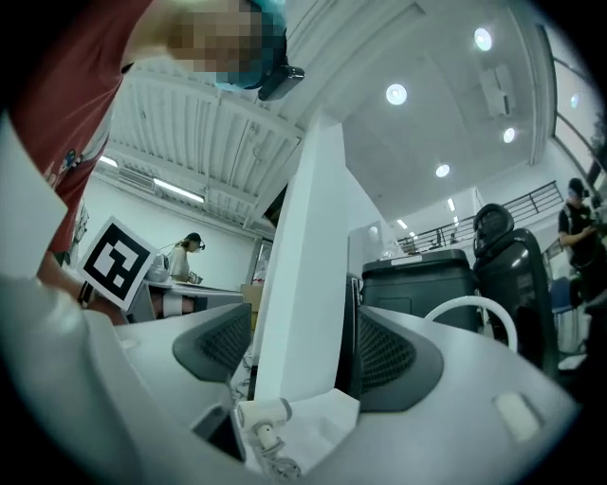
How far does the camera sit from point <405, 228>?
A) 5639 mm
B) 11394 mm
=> A
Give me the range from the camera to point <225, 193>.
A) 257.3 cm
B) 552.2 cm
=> A
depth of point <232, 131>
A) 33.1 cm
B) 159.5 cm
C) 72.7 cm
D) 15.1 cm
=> B
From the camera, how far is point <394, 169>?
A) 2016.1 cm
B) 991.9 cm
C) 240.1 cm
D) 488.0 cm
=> D
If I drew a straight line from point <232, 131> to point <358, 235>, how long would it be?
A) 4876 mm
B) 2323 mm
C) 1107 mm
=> B
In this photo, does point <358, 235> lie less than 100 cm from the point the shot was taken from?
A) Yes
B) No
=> B
